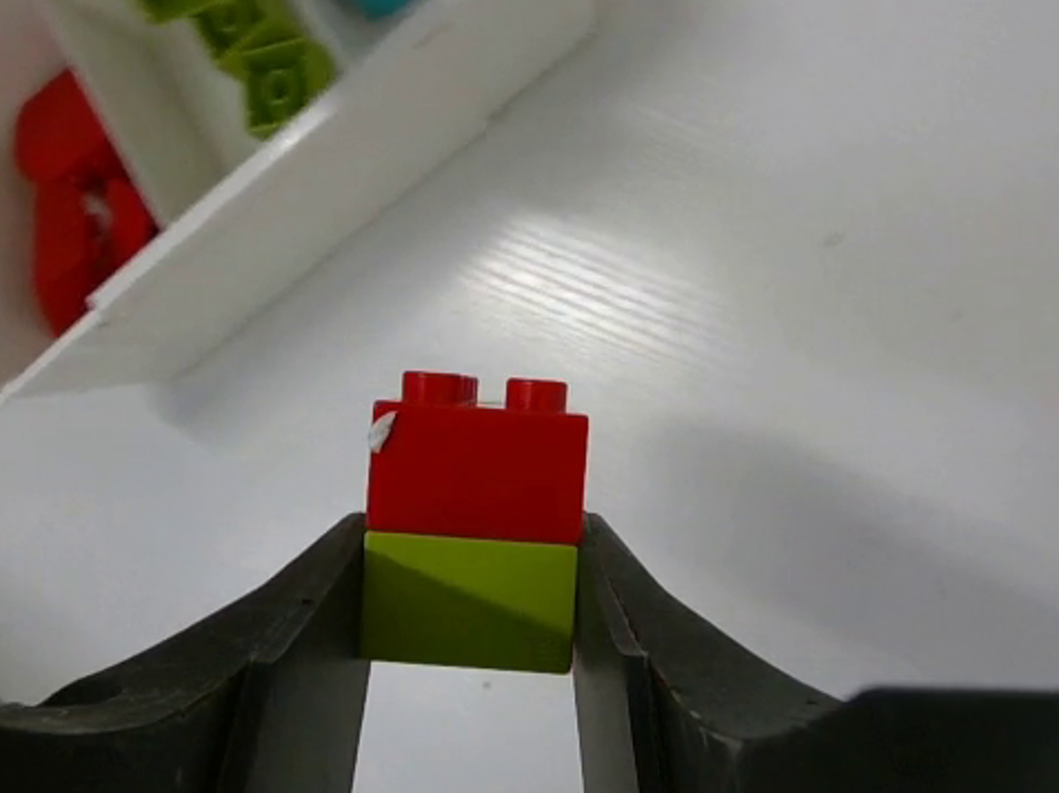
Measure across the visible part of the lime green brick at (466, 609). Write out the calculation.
True size ≈ 1.8 cm
Opposite edges: (463, 664), (472, 540)
Size in the image = √((472 − 463)² + (664 − 540)²) = 124 px
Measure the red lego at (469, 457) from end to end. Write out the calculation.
True size ≈ 3.1 cm
Opposite edges: (375, 451), (585, 465)
Size in the image = √((585 − 375)² + (465 − 451)²) = 210 px
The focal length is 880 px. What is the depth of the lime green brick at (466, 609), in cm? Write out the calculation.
Distance = focal length × true size ÷ size in the image = 880 × 1.8 ÷ 124 = 12.8 cm
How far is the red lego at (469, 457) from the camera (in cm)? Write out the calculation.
Distance = focal length × true size ÷ size in the image = 880 × 3.1 ÷ 210 = 13.0 cm
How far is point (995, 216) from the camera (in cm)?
28.2
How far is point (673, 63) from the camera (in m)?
0.314
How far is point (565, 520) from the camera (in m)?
0.126
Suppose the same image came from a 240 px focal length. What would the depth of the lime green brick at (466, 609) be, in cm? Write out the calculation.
Distance = focal length × true size ÷ size in the image = 240 × 1.8 ÷ 124 = 3.5 cm
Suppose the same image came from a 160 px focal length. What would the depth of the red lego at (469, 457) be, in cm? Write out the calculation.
Distance = focal length × true size ÷ size in the image = 160 × 3.1 ÷ 210 = 2.4 cm
